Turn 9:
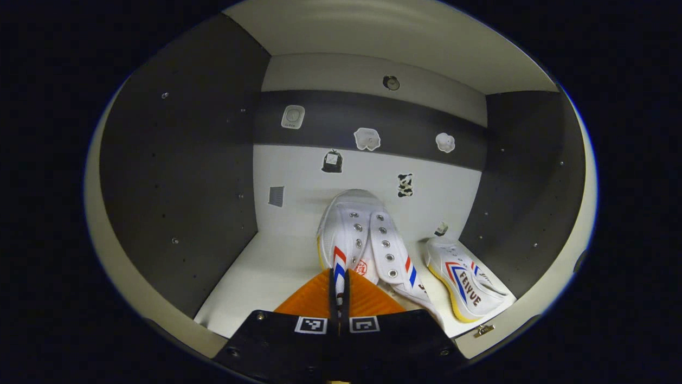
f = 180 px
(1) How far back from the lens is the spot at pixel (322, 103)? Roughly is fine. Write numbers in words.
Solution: Ten inches
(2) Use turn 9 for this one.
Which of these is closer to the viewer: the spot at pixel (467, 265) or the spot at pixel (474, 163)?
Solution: The spot at pixel (467, 265)
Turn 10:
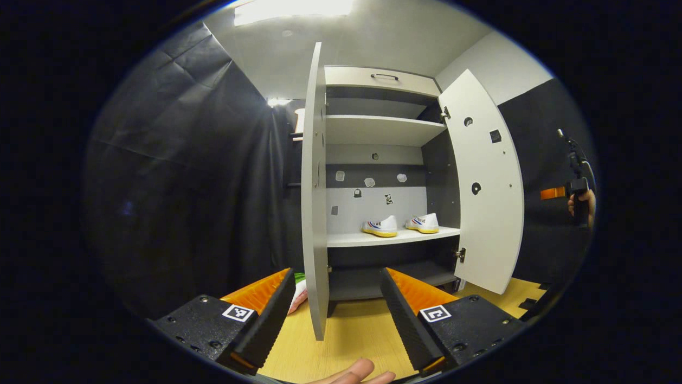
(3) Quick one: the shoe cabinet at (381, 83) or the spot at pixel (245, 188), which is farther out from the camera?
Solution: The spot at pixel (245, 188)
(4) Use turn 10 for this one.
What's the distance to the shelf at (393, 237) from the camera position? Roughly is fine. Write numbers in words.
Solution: Twenty inches
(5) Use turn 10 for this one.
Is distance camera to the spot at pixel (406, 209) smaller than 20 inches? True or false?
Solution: False
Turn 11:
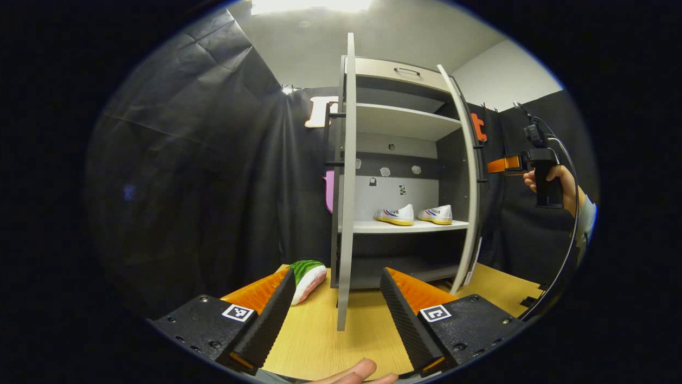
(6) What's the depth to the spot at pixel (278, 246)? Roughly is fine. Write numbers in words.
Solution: Forty-one inches
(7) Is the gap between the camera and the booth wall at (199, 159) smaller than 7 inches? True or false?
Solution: False
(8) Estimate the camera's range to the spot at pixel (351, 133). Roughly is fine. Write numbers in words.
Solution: Ten inches
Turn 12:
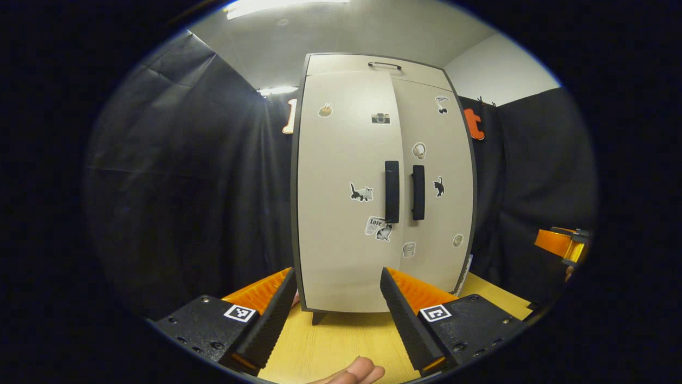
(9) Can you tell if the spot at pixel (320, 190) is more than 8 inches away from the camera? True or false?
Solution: True
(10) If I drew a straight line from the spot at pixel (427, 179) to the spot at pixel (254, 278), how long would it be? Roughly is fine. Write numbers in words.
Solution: Thirty-four inches
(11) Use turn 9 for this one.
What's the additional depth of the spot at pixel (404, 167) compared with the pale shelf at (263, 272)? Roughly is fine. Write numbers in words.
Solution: Three inches
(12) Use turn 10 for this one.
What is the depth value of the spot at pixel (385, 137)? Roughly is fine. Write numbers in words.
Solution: Twenty-six inches
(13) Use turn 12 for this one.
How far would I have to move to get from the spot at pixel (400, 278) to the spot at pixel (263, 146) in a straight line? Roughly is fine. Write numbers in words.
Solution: Thirty-seven inches
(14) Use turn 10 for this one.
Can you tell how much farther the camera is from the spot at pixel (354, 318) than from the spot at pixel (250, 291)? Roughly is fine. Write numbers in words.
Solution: Thirteen inches
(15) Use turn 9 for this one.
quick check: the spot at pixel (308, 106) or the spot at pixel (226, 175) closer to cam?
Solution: The spot at pixel (226, 175)
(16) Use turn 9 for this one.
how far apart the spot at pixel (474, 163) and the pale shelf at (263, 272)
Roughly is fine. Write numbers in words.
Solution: Nineteen inches
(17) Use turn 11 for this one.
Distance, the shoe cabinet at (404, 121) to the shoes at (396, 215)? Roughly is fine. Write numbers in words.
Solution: Sixteen inches
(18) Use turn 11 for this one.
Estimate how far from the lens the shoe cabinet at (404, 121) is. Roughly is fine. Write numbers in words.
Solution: Twenty-three inches
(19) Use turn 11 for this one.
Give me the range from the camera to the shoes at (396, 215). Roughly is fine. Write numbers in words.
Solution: Twenty-one inches
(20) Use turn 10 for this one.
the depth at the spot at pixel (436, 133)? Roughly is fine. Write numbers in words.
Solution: Twenty-three inches
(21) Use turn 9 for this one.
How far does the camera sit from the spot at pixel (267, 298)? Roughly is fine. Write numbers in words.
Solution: Seven inches
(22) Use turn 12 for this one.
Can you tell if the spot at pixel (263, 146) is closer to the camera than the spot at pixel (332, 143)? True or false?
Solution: False
